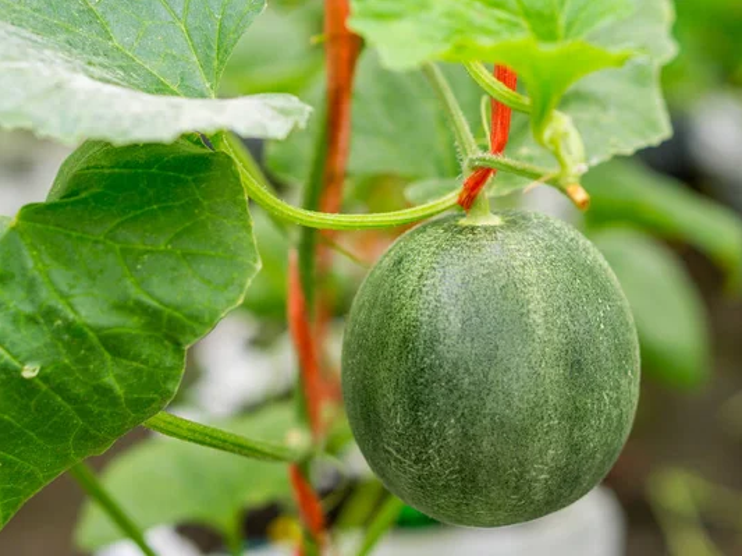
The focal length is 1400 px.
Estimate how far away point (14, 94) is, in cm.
51.8
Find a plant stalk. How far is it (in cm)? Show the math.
Position in the image: (223, 439)
Endpoints: (146, 421), (301, 459)
Size in pixels = sqrt((301 - 146)**2 + (459 - 421)**2) = 160 px
True size ~ 7.0 cm
Distance from the camera = focal length * true size / size in pixels = 1400 * 7.0 / 160 = 61.2 cm
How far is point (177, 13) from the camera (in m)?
0.605
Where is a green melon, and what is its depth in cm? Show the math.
Position in the image: (490, 368)
Endpoints: (474, 524), (510, 212)
Size in pixels = sqrt((510 - 474)**2 + (524 - 212)**2) = 314 px
True size ~ 12.8 cm
Distance from the camera = focal length * true size / size in pixels = 1400 * 12.8 / 314 = 57.1 cm
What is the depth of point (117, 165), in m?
0.575
